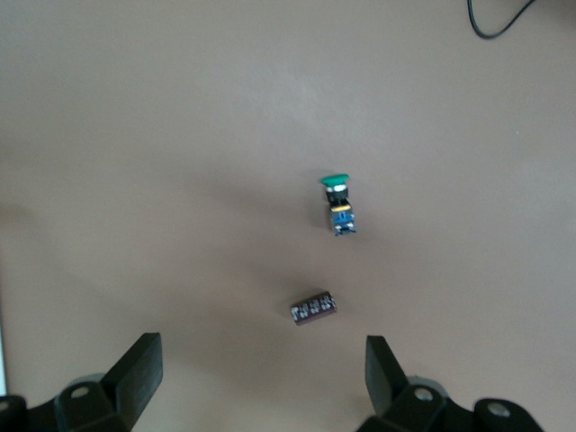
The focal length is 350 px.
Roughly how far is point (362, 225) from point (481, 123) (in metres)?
0.208

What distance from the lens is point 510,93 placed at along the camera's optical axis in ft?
1.489

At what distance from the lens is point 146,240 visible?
511 mm

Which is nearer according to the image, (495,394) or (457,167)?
(457,167)

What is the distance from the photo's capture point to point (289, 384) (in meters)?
0.548

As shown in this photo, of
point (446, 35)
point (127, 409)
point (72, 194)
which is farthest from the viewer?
point (72, 194)

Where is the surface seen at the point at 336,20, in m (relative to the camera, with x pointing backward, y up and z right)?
(-0.444, 0.253, 0.059)

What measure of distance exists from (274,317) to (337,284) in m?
0.109

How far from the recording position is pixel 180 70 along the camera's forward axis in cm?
46.3

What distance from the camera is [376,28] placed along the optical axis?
17.51 inches

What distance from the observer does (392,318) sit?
520 millimetres

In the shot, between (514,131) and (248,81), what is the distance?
1.188 feet

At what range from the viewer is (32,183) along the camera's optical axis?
1.640 feet

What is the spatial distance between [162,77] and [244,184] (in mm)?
179

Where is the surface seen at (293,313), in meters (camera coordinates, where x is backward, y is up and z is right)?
(-0.502, -0.139, 0.005)

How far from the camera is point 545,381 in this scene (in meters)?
0.531

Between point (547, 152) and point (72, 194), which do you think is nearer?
point (547, 152)
